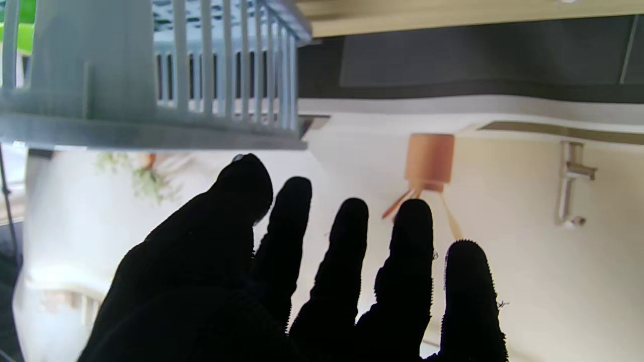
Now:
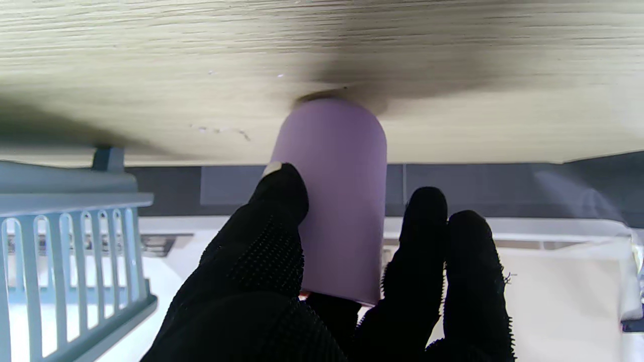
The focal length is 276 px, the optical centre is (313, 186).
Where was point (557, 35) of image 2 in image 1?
out of view
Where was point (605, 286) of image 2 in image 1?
out of view
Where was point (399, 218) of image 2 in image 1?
[606, 102]
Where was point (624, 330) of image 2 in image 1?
out of view
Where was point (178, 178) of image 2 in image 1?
[320, 57]
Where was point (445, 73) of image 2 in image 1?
out of view
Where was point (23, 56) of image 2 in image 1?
out of view
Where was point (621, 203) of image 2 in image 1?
out of view
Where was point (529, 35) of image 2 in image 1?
out of view
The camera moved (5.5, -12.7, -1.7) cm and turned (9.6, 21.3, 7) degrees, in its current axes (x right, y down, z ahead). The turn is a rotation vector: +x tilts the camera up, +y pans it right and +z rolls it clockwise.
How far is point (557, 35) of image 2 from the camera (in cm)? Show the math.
Same point in image 1: out of view, so can't triangulate
Depth by eye ≈ 9.6 cm
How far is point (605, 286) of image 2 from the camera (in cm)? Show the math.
Same point in image 1: out of view, so can't triangulate
Depth by eye ≈ 40.0 cm
